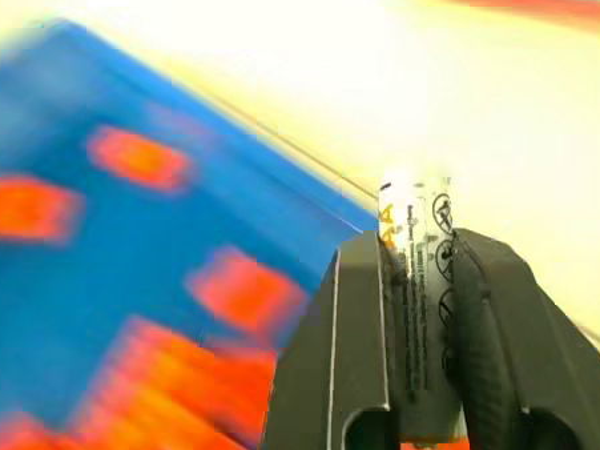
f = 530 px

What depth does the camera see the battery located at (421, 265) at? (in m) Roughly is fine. 0.08
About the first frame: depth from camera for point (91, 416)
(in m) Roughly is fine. 0.21
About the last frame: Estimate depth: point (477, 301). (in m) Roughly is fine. 0.07
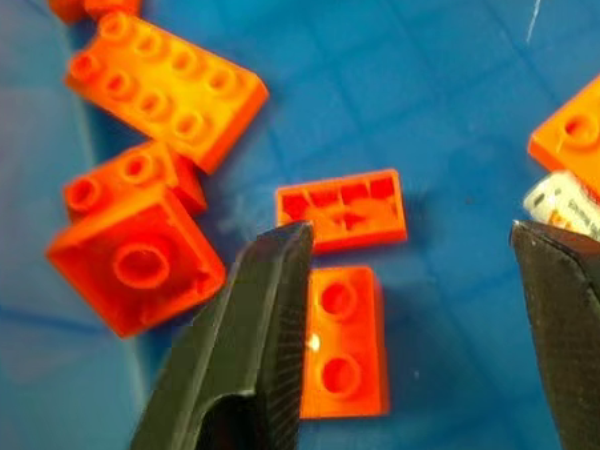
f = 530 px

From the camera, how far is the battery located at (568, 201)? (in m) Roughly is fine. 0.12
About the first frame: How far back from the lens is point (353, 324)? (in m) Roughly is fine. 0.07
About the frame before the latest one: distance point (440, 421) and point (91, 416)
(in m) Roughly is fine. 0.18
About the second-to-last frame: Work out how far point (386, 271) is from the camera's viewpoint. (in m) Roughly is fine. 0.08
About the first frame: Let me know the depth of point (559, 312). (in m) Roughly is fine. 0.07
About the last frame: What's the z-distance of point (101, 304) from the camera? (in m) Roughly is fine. 0.13
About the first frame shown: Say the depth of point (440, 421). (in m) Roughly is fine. 0.08
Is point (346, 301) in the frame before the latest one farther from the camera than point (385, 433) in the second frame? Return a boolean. False
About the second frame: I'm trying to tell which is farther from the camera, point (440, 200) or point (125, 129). point (125, 129)
